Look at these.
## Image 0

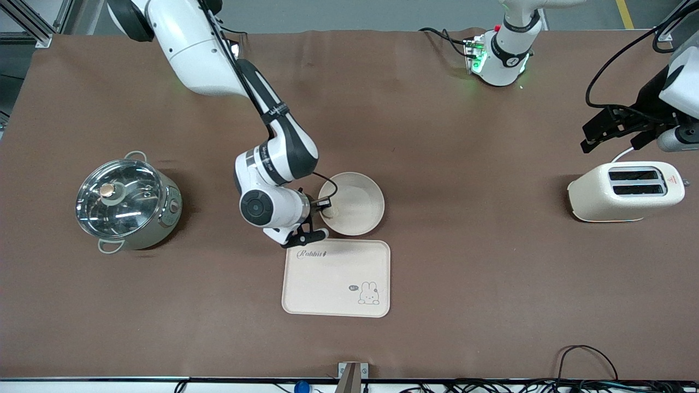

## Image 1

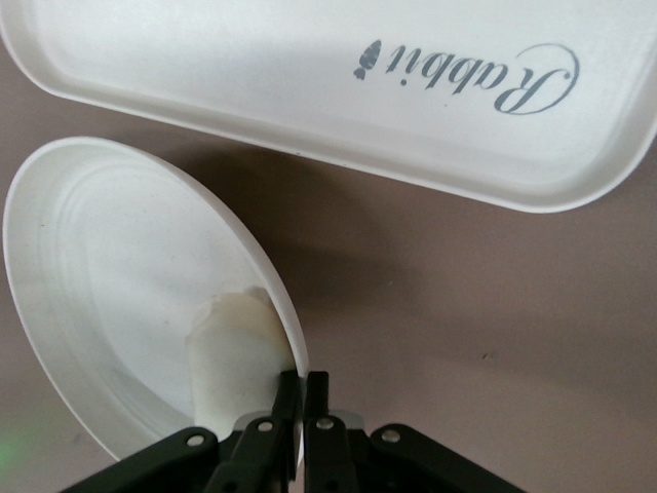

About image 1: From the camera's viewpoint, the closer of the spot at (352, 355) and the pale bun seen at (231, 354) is the pale bun seen at (231, 354).
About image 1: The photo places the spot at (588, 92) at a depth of 6.0 inches.
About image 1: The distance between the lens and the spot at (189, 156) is 8.6 inches.
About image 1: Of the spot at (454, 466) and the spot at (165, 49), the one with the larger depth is the spot at (165, 49).
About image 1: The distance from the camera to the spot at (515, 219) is 7.1 inches.
